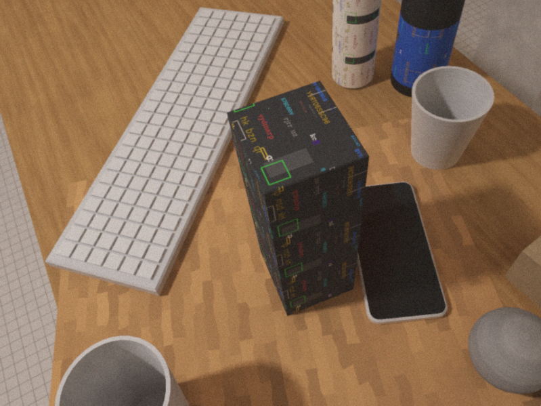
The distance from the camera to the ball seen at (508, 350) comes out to 36.0 cm.
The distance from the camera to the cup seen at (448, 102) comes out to 52.0 cm.
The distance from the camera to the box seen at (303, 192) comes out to 29.8 cm.
